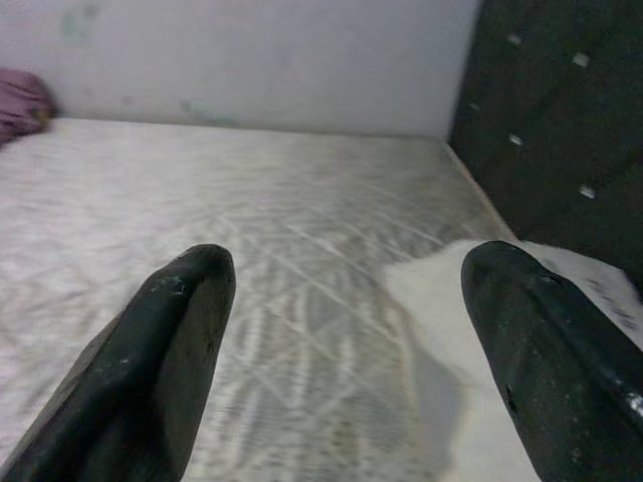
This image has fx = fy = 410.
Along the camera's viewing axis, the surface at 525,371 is 3.0 inches out.
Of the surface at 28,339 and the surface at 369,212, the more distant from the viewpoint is the surface at 369,212.
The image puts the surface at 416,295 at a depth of 21.6 inches.
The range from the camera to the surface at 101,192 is 36.1 inches.
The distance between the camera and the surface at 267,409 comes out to 19.9 inches.
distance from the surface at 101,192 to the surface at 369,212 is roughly 23.5 inches
